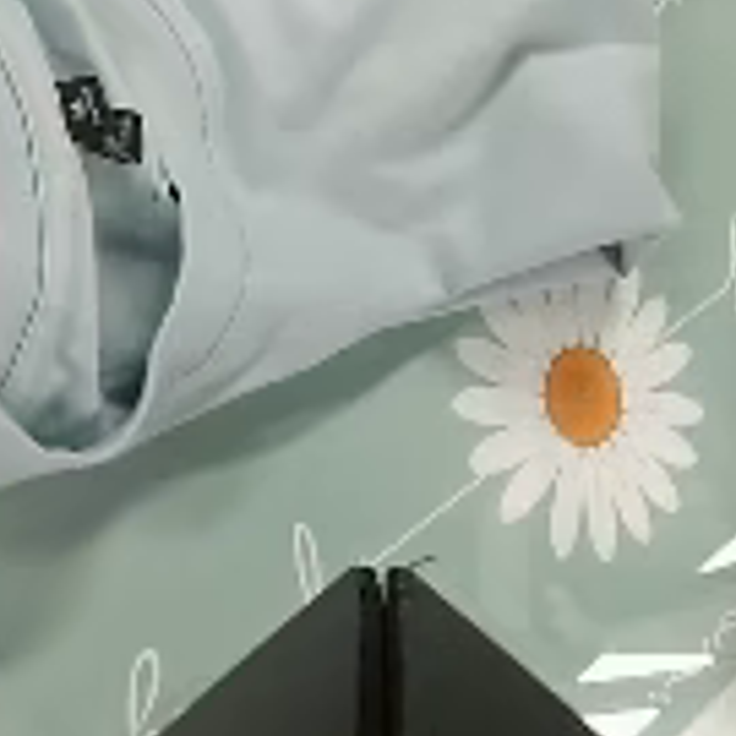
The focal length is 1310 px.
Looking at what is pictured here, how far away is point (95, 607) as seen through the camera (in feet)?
1.247

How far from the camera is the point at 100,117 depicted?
39.6 centimetres

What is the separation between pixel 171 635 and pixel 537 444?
0.156 metres

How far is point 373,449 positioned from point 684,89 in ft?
0.716

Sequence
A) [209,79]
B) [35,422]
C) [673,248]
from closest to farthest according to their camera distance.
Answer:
1. [35,422]
2. [209,79]
3. [673,248]

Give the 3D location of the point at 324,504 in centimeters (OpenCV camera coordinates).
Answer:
(-1.4, 4.4, 42.6)

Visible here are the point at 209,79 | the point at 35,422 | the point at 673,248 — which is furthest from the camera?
the point at 673,248

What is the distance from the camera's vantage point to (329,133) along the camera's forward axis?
446mm

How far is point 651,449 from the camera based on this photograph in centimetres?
50.6

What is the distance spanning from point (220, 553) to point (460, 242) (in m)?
0.145

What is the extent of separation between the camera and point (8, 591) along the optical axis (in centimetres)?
36.8

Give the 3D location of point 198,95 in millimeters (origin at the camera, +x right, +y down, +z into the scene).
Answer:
(-54, -87, 421)

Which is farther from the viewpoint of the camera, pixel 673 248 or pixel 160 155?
pixel 673 248

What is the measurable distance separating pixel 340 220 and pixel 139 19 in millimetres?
91

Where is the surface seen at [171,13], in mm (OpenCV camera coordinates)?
(-62, -112, 419)

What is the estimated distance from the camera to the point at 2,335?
345 mm

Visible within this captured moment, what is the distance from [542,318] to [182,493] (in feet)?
0.521

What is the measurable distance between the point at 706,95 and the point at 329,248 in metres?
0.203

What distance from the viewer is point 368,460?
43.7 centimetres

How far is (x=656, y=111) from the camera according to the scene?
0.530m

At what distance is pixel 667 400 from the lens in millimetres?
515

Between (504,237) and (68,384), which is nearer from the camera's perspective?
(68,384)

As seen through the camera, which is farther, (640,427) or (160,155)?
(640,427)
